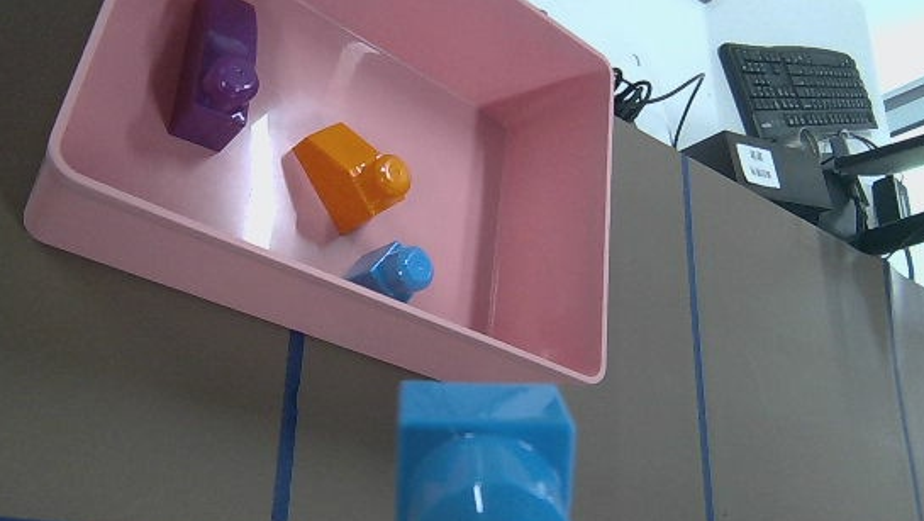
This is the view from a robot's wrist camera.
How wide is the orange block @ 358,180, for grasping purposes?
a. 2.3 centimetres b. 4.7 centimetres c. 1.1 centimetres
b

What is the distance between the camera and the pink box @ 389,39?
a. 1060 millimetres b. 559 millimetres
b

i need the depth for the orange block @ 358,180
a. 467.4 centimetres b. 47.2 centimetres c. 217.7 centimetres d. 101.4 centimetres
b

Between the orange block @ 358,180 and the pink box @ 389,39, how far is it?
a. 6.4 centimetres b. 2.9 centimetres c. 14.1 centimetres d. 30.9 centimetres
c

